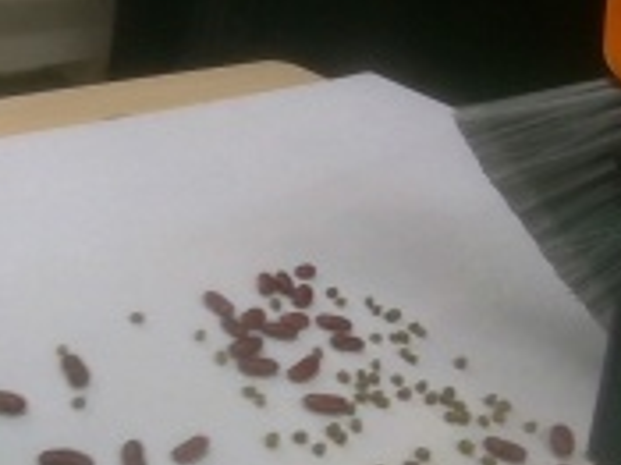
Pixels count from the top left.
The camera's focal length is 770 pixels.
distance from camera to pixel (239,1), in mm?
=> 1512 mm
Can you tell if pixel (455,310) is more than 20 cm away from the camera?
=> Yep
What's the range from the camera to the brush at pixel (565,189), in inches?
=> 13.1 in
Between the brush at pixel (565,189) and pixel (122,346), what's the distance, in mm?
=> 189 mm
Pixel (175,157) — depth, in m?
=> 0.464 m
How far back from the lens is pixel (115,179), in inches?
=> 16.6 in
